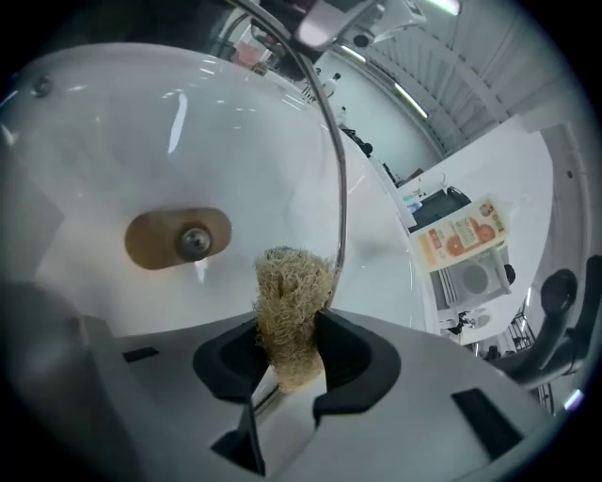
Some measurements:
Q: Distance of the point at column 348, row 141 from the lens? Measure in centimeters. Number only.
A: 25.5
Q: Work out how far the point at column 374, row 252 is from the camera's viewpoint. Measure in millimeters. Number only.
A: 286
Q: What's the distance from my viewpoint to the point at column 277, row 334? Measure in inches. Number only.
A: 3.1
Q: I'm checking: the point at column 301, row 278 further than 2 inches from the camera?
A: yes
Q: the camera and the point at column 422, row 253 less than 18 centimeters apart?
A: no
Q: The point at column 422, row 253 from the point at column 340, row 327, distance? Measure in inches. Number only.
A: 11.6
